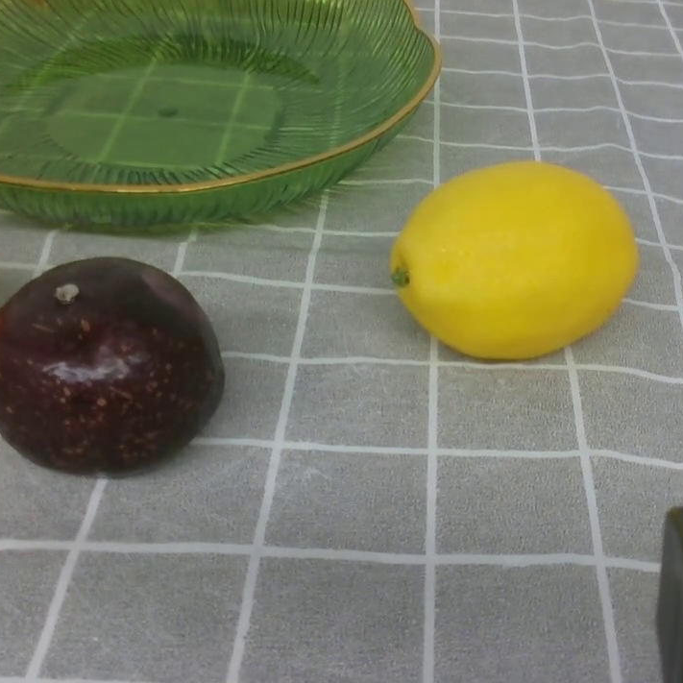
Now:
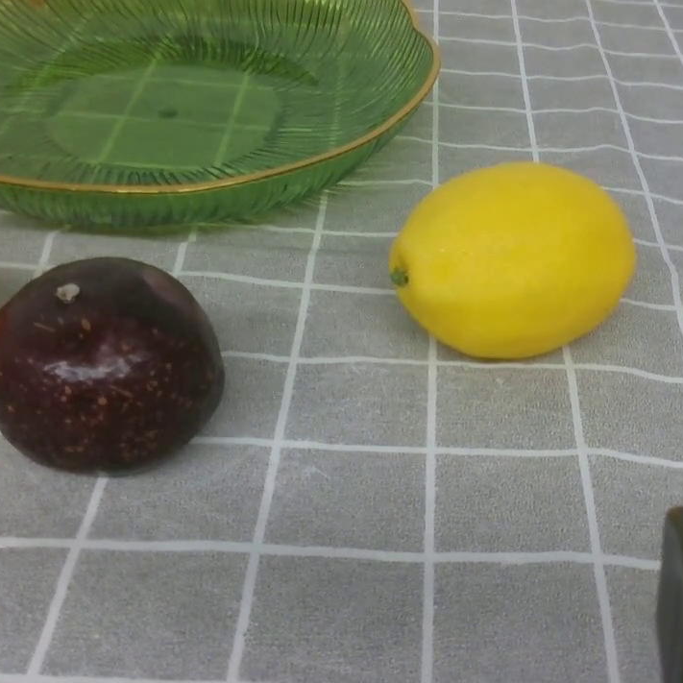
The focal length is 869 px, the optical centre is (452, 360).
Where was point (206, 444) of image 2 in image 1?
[206, 445]
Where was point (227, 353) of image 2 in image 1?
[227, 353]
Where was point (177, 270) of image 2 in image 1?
[177, 270]
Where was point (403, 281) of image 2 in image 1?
[405, 282]
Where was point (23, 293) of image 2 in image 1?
[22, 293]
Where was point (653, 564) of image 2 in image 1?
[655, 566]
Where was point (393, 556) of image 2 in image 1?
[394, 558]
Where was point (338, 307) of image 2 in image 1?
[339, 308]
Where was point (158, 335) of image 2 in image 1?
[157, 336]
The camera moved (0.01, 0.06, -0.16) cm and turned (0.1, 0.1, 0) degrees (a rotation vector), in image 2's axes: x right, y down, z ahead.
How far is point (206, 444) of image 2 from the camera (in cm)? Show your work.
Same point in image 1: (206, 445)
Lens distortion: small
Corrected for the turn = (206, 445) rotated by (-0.1, -0.1, 0) degrees = (204, 447)
Shift in y = 447 - 444 = 3 px, too small to triangulate
Estimated depth ≈ 27.5 cm
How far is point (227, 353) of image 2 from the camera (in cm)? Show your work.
Same point in image 1: (227, 353)
Lens distortion: small
Corrected for the turn = (227, 353) rotated by (-0.1, -0.1, 0) degrees = (225, 355)
Shift in x = 225 - 227 = -2 px, too small to triangulate
Estimated depth ≈ 30.6 cm
